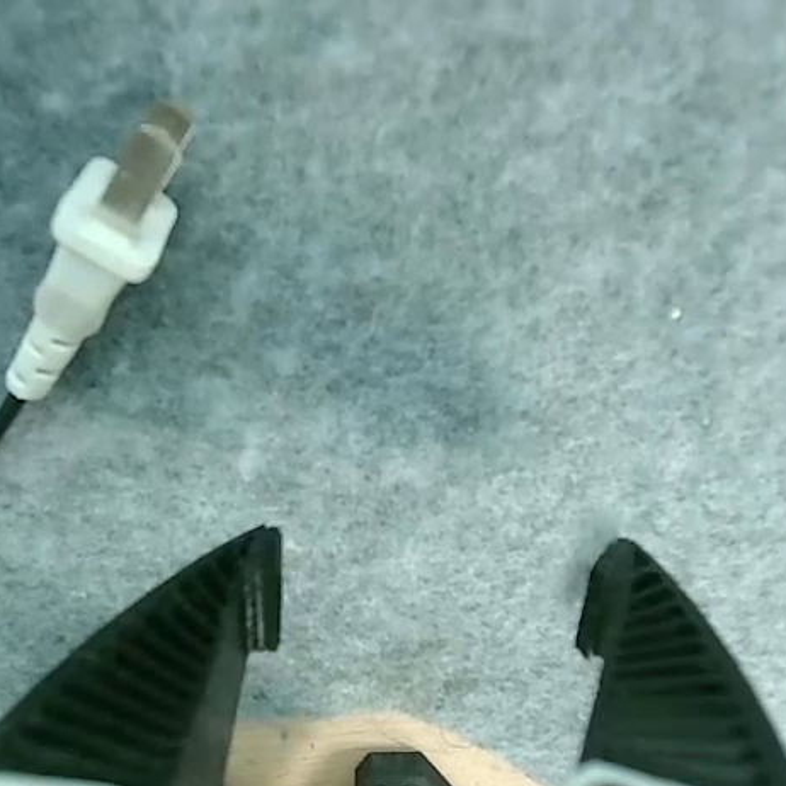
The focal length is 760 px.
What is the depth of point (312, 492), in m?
0.144
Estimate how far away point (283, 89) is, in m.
0.111
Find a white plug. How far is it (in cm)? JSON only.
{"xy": [111, 225], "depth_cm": 10.2}
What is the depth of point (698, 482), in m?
0.140
